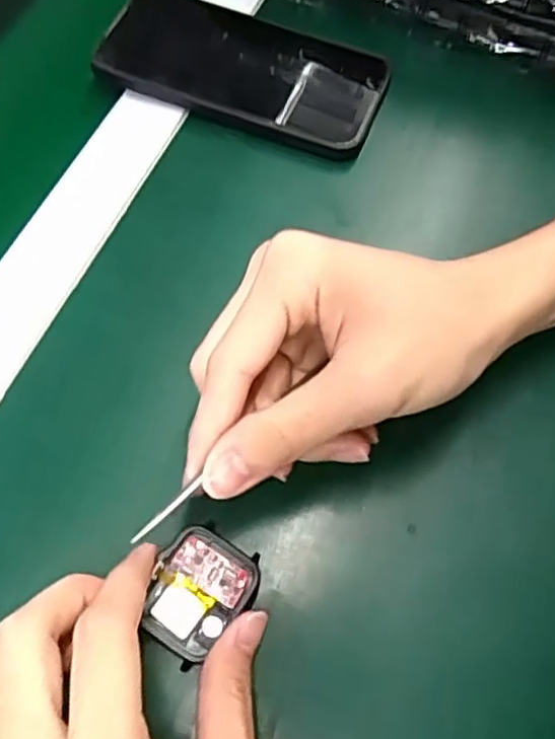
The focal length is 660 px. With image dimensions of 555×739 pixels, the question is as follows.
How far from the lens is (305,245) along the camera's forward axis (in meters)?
0.239

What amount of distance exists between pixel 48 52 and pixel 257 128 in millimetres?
221

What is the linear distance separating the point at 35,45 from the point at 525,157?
35.2cm

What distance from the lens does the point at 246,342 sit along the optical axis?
236 millimetres

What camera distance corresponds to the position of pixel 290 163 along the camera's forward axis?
36.9 cm

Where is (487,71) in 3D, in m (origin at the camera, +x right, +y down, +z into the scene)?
(0.125, -0.180, 0.402)

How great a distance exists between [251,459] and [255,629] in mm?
65

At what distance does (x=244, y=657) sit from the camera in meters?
0.238

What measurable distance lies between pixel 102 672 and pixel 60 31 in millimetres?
445

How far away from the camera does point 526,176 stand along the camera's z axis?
0.406 m

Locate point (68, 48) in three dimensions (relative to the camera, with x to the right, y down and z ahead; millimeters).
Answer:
(-154, -235, 481)

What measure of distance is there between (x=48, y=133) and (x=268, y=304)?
1.259 ft

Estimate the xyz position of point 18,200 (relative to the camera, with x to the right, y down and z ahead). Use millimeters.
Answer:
(-224, -146, 567)

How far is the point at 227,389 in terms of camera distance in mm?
238

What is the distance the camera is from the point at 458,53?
403 mm

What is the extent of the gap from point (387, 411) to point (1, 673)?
0.498 ft

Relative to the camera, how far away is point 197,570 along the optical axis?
258mm

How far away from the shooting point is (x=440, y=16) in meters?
0.390
